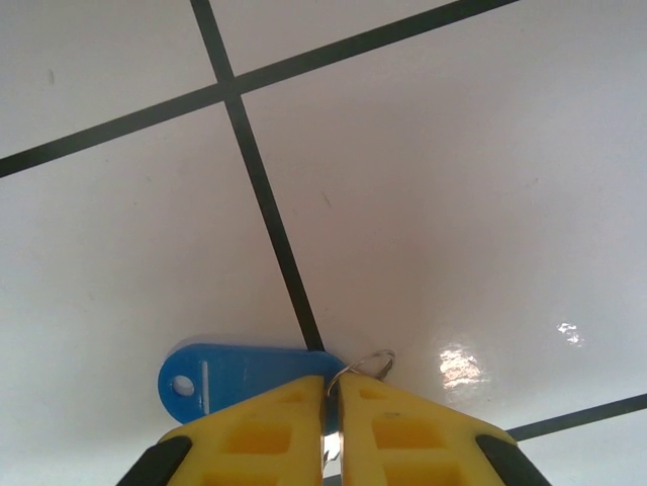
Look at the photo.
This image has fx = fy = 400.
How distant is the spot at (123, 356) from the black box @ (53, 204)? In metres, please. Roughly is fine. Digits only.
not in frame
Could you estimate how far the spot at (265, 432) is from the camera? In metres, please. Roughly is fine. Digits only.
0.07
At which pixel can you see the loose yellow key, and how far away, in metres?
not found
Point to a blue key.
(242, 374)
